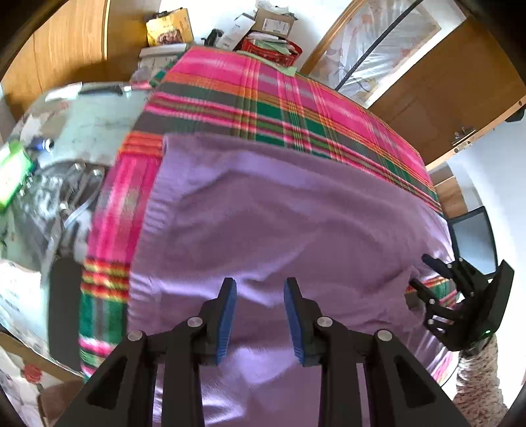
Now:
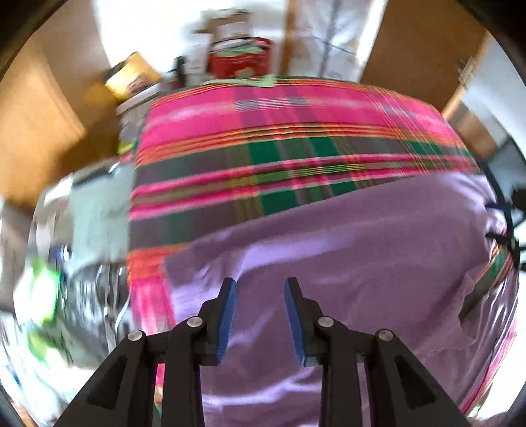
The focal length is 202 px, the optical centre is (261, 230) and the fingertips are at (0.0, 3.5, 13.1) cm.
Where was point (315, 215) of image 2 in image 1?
[301, 159]
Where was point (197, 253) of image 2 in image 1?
[197, 142]
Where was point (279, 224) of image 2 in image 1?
[271, 151]
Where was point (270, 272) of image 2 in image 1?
[254, 179]
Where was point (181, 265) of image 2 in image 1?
[182, 145]
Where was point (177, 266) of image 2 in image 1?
[178, 143]
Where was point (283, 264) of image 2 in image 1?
[267, 179]
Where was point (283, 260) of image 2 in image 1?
[268, 176]
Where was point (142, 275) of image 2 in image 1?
[136, 150]
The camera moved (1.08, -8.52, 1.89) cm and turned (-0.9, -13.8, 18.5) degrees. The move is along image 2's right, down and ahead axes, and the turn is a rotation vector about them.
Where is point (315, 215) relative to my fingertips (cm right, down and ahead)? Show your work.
In image 1: (301, 159)
Lens distortion: small
Without the rotation = (301, 159) rotated by (0.9, 13.8, -18.5) degrees = (327, 133)
Disparity in y = 133 − 215 = -82 px
Pixels from centre = 133 − 230 = -97 px
Depth = (focal length × move down − pixels from centre × move ahead) ÷ disparity = (202 × (-8.52) − (-97) × 1.89) ÷ (-82) = (-1721.04 − (-183.33)) ÷ (-82) = -1537.71 ÷ (-82) = 18.8 cm
Right of the camera ≈ 5.2 cm
Down from the camera ≈ -1.5 cm
Offset = (right, down, depth) − fingertips = (5.2, -1.5, 18.8) − (0.0, 3.5, 13.1) = (5.2, -5.0, 5.7) cm
Between the fingers? no
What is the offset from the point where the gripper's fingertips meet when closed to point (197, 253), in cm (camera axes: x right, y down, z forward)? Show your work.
In image 1: (197, 142)
Lens distortion: too large to triangulate
Depth by eye ≈ 15.2 cm
Right of the camera ≈ -5.0 cm
Down from the camera ≈ 1.8 cm
Offset = (right, down, depth) − fingertips = (-5.0, 1.8, 15.2) − (0.0, 3.5, 13.1) = (-5.0, -1.7, 2.1) cm
Between the fingers? no
